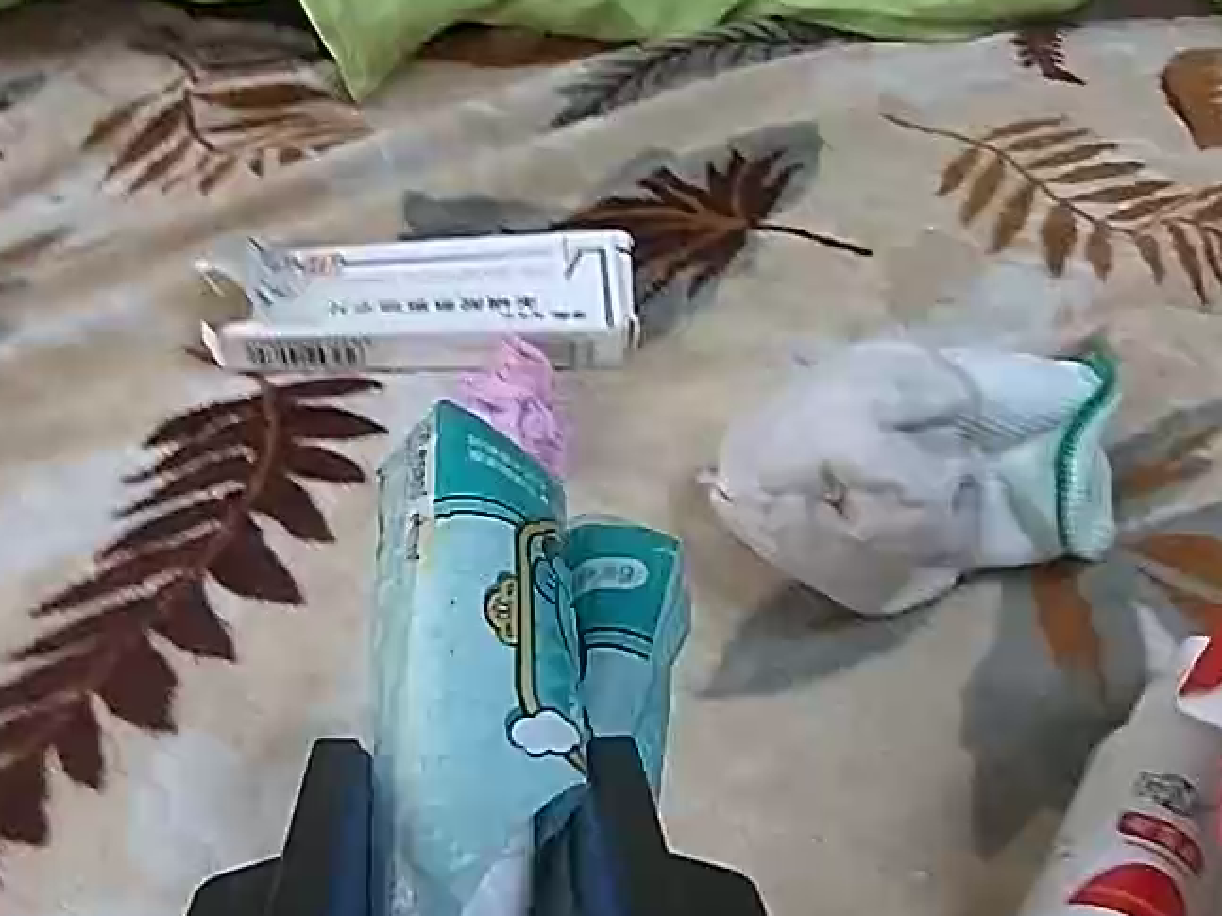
Q: If this image had been mistakenly mirrored left-to-right, on which side of the green cuff at (x=1085, y=461) would the crumpled teal plastic wrapper at (x=510, y=652) appear, right or left?
A: right
Q: If the camera's near clipping plane were pushed steadily outward, which of the crumpled teal plastic wrapper at (x=510, y=652) or the green cuff at (x=1085, y=461) would get clipped first?
A: the crumpled teal plastic wrapper
Q: Which has fewer pixel columns between it and the image's right edge: the red label at (x=1115, y=898) or the crumpled teal plastic wrapper at (x=510, y=652)?
A: the red label
